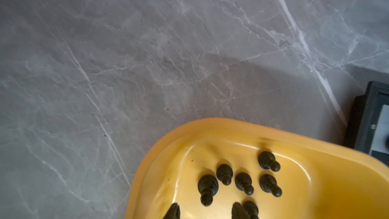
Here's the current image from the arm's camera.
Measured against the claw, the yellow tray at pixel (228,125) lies right.
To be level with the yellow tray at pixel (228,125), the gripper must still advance 1.0 centimeters.
